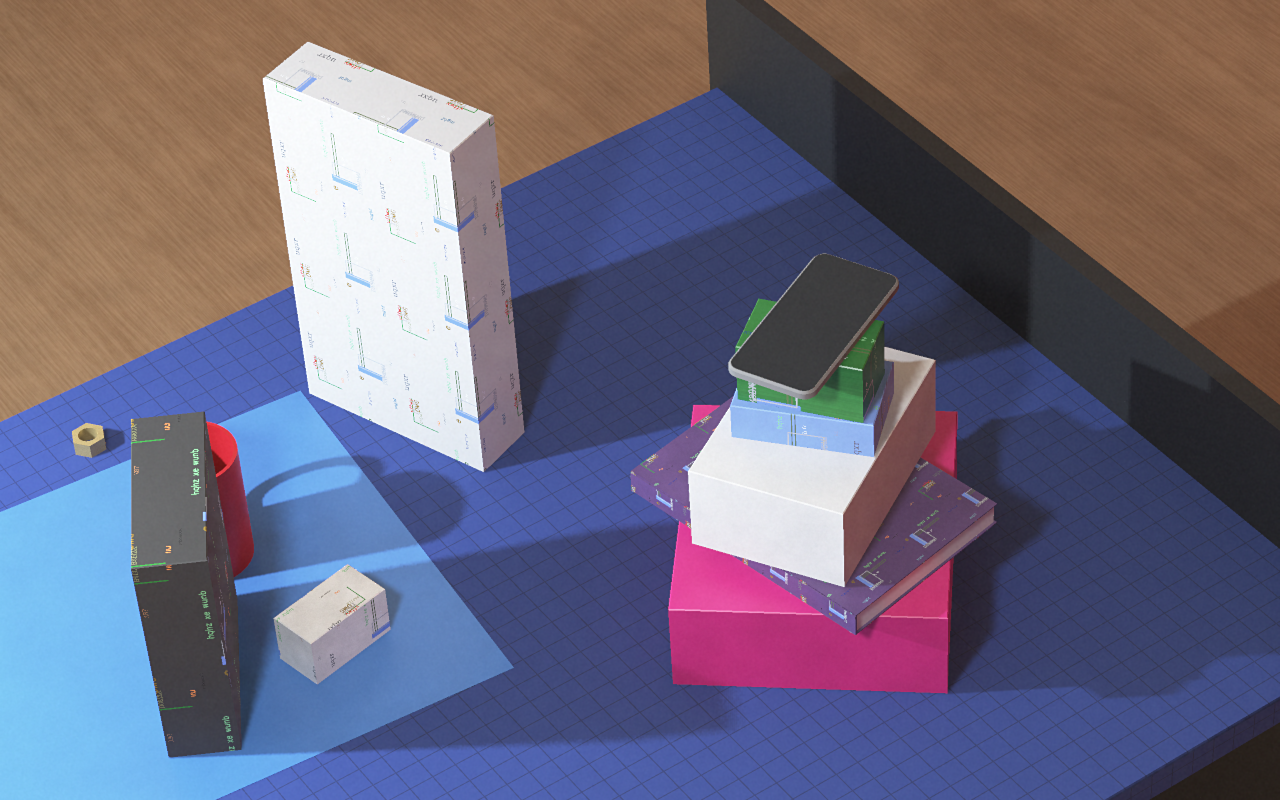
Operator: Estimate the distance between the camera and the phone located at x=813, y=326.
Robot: It's about 2.75 metres away.
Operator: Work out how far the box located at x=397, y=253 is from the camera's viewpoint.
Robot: 2.95 metres from the camera.
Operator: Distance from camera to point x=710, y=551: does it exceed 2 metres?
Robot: Yes
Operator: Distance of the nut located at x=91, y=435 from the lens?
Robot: The camera is 3.11 metres from the nut located at x=91, y=435.
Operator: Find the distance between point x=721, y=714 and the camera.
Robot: Somewhere near 2.84 metres.
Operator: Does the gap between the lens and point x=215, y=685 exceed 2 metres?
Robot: Yes
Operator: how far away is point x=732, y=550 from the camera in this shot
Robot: Approximately 2.82 metres.
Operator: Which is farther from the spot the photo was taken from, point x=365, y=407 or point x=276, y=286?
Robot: Point x=276, y=286.
